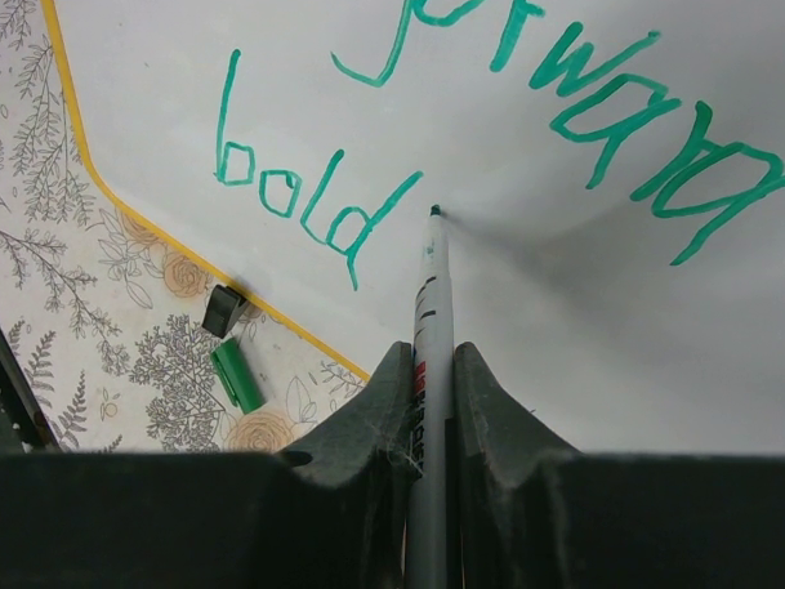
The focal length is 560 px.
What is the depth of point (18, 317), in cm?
32.1
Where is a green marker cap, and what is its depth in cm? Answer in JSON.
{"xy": [228, 360], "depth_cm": 30.1}
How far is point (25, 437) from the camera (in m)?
0.32
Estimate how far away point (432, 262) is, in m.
0.16
